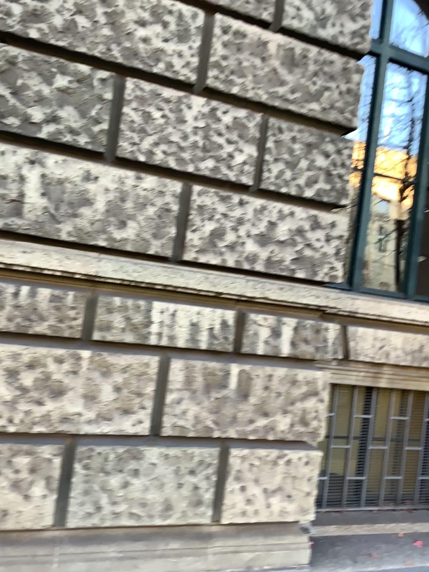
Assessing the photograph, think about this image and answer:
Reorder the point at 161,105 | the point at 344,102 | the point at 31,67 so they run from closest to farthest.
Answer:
the point at 31,67 < the point at 161,105 < the point at 344,102

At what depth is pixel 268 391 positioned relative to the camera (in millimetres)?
2920

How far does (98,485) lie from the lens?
2.60 meters

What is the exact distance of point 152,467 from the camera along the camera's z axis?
8.83 ft

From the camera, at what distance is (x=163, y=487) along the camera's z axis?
2.72m

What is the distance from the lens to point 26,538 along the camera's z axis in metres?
2.52

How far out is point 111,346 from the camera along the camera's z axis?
2.62 meters

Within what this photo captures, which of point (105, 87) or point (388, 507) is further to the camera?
point (388, 507)

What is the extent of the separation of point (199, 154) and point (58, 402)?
159 centimetres

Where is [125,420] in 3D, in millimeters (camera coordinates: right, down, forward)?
(-492, 780, 2637)

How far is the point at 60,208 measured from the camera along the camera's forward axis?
2516 millimetres

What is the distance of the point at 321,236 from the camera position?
9.93 ft

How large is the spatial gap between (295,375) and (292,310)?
0.40 m

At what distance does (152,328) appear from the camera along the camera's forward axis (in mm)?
2682

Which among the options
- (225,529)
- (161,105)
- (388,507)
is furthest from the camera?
(388,507)

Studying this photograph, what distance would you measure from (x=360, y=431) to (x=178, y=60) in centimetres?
300

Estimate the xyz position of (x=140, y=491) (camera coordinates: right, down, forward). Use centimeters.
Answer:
(-41, 119, 267)

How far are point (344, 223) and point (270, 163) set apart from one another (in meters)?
0.63

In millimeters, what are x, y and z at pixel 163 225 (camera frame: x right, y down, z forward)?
(-290, -310, 2715)

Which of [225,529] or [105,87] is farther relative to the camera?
[225,529]

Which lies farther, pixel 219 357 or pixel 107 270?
pixel 219 357

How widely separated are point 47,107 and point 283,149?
139 cm

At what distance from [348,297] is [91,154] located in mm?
1838
